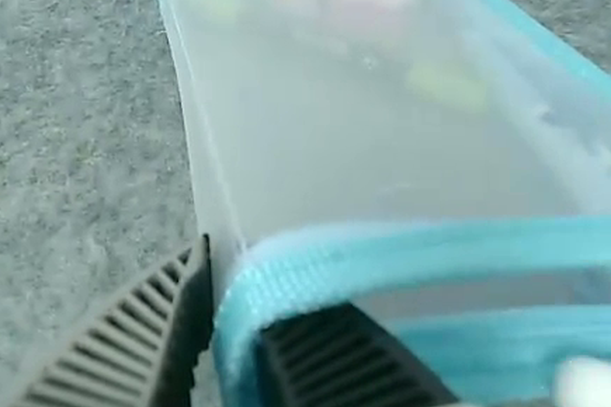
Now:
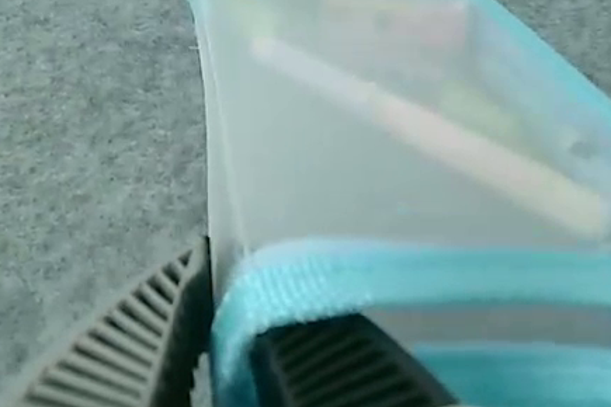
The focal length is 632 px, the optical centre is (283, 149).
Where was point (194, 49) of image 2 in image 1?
[89, 40]
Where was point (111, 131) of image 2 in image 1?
[2, 133]
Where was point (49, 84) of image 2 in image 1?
out of view
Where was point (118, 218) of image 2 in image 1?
[14, 223]
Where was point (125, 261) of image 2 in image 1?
[23, 267]
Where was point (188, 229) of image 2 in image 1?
[88, 228]
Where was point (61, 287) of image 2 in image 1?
out of view
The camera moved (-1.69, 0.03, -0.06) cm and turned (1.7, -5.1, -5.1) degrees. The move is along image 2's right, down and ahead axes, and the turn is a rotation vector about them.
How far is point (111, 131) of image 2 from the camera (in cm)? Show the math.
Same point in image 1: (2, 133)
Lens distortion: small
Without the rotation = (2, 133) rotated by (-1.7, 5.1, 5.1) degrees = (69, 130)
Disparity in x = 69 - 111 = -42 px
Pixels from centre = 69 - 283 = -214 px
Depth = (focal length * move right - pixels from centre * move ahead) / disparity = (632 * (-1.69) - (-214) * (-0.06)) / (-42) = (-1068.08 - 12.84) / (-42) = -1080.92 / (-42) = 25.7 cm
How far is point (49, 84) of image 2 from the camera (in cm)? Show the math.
Same point in image 1: out of view, so can't triangulate
Estimated depth ~ 28.5 cm
